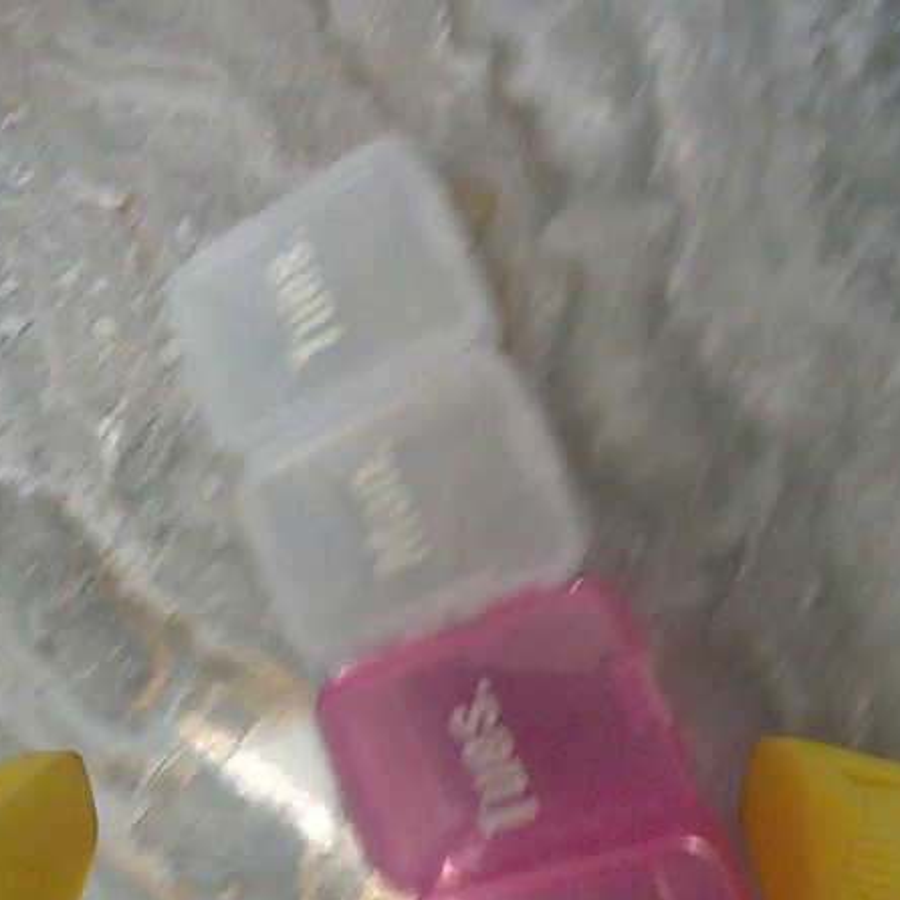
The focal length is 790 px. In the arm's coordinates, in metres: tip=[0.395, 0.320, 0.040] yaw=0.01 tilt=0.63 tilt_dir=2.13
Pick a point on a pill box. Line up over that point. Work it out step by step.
Pill box: pixel (424, 606)
Going straight down, the gripper lands at: (417, 783)
Error right in the picture ≈ -0.002 m
Error up in the picture ≈ 0.020 m
Picture right, in the arm's axes = (cos(yaw), sin(yaw)) = (cos(0.01), sin(0.01)) = (1.000, 0.010)
Picture up, in the arm's axes = (-sin(yaw), cos(yaw)) = (-0.010, 1.000)
Move = error right * picture right + error up * picture up = -0.002 * (1.000, 0.010) + 0.020 * (-0.010, 1.000) = (-0.002, 0.020) m
Goal = tip + move = (0.395, 0.320) + (-0.002, 0.020) = (0.393, 0.340) m
Length of the move = sqrt((-0.002)^2 + 0.020^2) = 0.02010 m
Lined up before the move (within 0.02 m)? 0.02010 >= 0.02, so no
